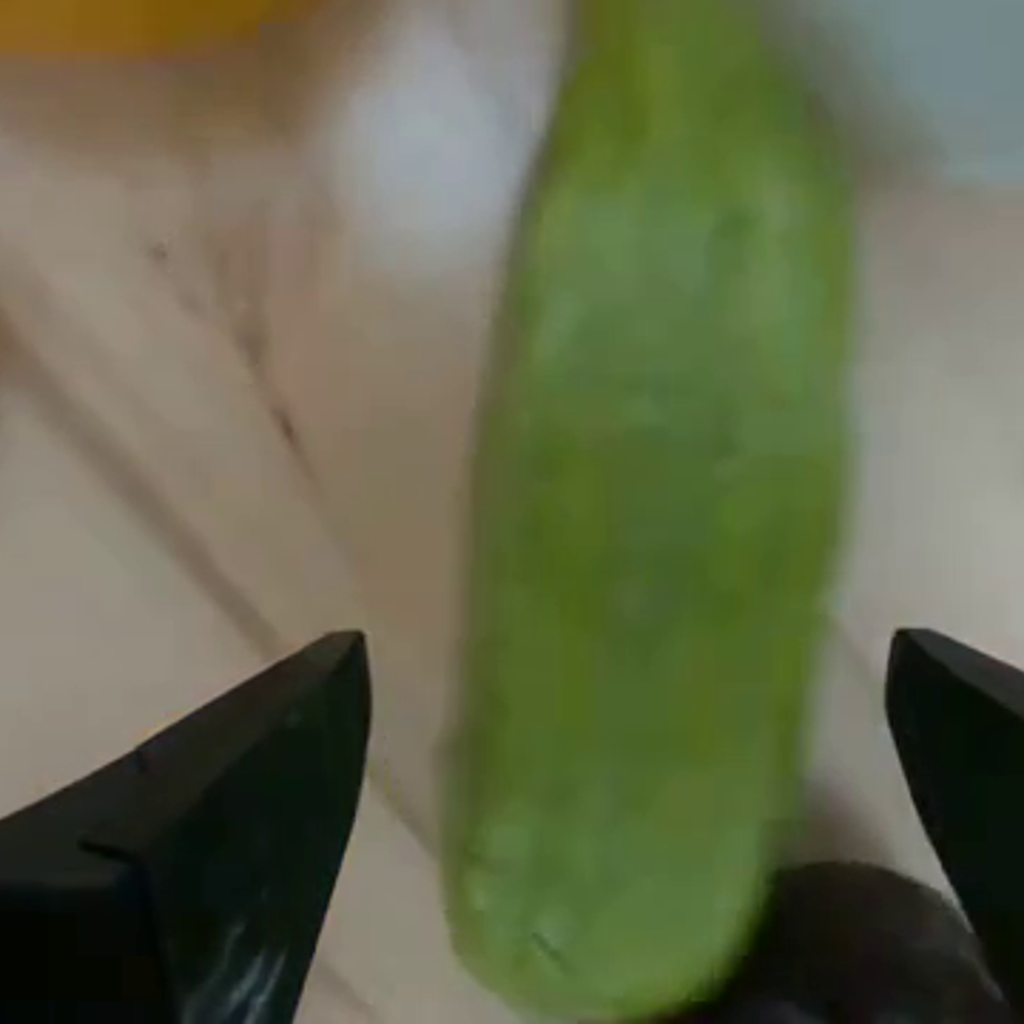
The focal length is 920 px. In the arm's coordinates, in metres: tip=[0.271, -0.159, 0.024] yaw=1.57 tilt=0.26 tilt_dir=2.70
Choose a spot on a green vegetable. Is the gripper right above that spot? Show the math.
Green vegetable: at (661, 487)
Spot straight below the gripper: (634, 676)
Error right in the picture ≈ 0.001 m
Error up in the picture ≈ 0.024 m
Picture right, in the arm's axes = (cos(yaw), sin(yaw)) = (cos(1.57), sin(1.57)) = (0.001, 1.000)
Picture up, in the arm's axes = (-sin(yaw), cos(yaw)) = (-1.000, 0.001)
Move = error right * picture right + error up * picture up = 0.001 * (0.001, 1.000) + 0.024 * (-1.000, 0.001) = (-0.024, 0.001) m
Target = tip + move = (0.271, -0.159) + (-0.024, 0.001) = (0.247, -0.158) m
Distance to move = sqrt((-0.024)^2 + 0.001^2) = 0.024 m
Lined up (within 0.02 m)? 0.024 >= 0.02, so no
